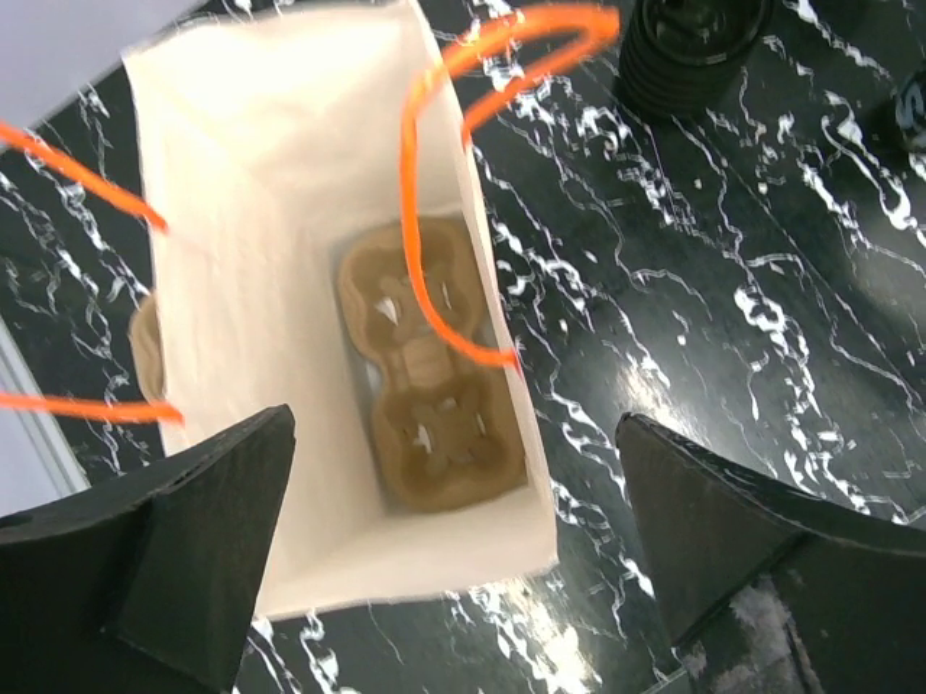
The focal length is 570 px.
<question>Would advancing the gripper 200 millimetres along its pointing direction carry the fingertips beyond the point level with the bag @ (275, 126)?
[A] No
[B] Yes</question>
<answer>B</answer>
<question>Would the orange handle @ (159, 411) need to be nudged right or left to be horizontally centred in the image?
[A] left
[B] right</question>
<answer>B</answer>
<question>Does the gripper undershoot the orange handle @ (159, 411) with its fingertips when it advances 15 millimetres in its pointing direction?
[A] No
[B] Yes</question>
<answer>B</answer>
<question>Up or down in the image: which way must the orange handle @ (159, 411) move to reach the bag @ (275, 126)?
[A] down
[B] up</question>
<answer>B</answer>
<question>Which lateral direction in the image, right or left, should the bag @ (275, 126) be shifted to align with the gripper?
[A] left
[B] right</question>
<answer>B</answer>
